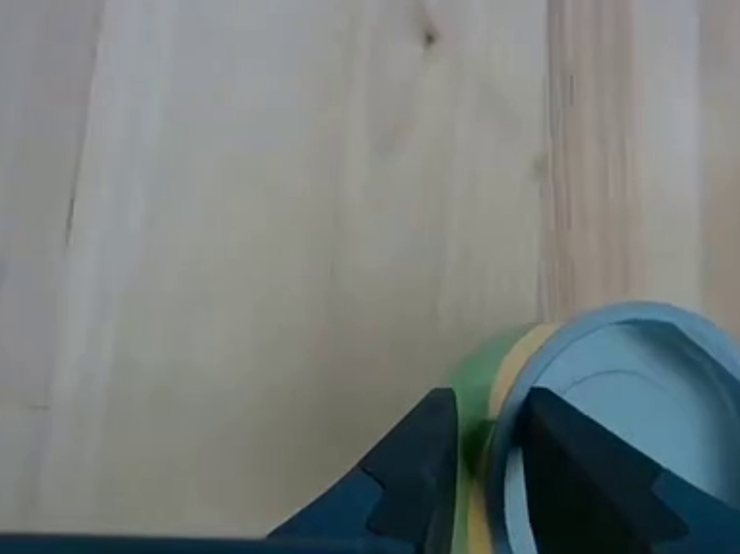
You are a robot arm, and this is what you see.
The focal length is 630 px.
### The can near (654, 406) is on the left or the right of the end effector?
Right.

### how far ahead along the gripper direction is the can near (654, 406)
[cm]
1.4 cm.

